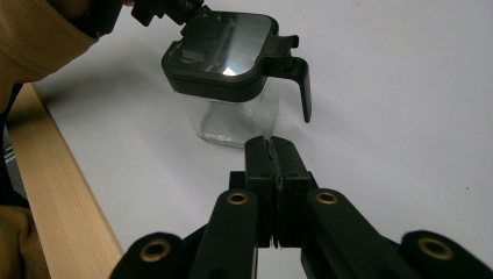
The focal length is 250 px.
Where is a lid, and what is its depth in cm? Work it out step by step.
Location: (230, 52)
Endpoints: (173, 43), (307, 73)
Apparent size = √((307 - 173)² + (73 - 43)²) = 137 px
True size ≈ 10.0 cm
Distance from the camera = focal length · true size / apparent size = 250 · 10.0 / 137 = 18.2 cm
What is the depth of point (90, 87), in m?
0.304
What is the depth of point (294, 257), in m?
0.176
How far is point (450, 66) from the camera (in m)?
0.257
